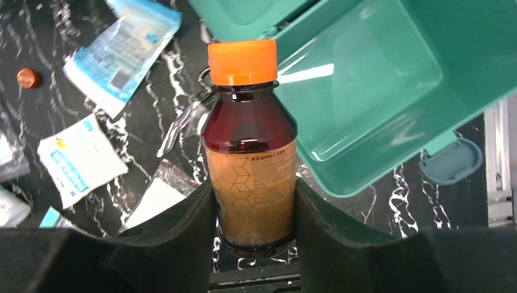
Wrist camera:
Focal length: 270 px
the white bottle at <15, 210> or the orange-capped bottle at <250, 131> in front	The orange-capped bottle.
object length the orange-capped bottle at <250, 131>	3.8in.
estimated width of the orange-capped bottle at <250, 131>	1.5in.
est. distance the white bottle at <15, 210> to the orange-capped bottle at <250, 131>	17.4in.
